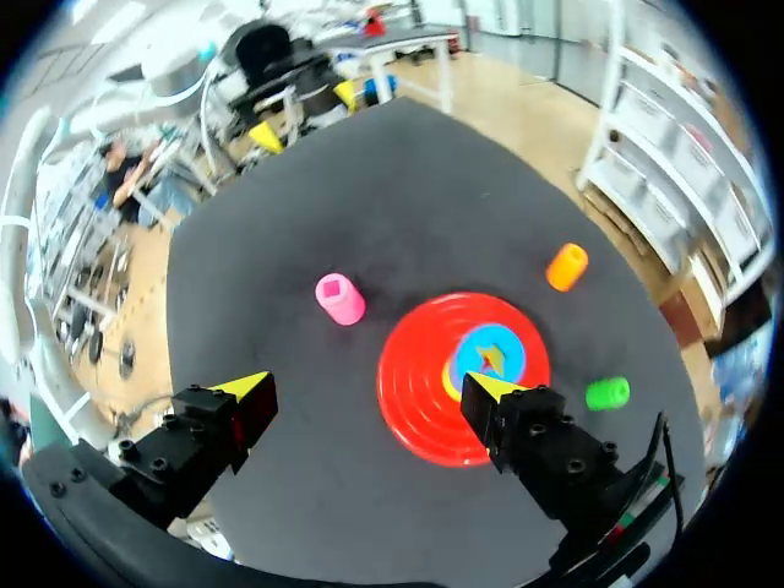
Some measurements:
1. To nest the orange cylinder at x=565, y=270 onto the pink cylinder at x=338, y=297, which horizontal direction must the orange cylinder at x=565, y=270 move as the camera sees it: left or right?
Left.
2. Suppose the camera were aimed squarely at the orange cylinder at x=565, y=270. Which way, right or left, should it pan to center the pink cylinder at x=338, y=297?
Left.
